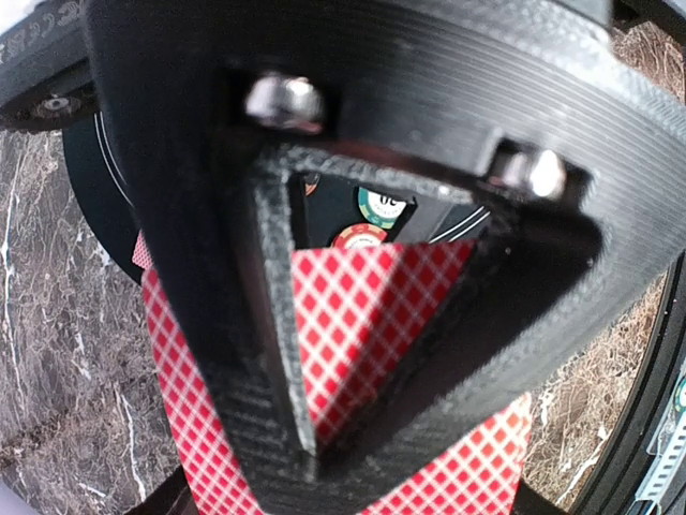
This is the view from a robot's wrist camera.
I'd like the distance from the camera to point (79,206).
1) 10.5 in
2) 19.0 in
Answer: 1)
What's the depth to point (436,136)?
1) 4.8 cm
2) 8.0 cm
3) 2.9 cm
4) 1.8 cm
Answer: 3)
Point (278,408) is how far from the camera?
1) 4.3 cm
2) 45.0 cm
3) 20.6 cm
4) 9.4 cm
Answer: 1)
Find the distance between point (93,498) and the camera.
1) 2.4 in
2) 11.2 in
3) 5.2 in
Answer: 2)
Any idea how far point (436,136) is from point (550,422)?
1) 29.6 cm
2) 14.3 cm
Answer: 1)
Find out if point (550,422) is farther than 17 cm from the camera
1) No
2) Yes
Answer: 2)
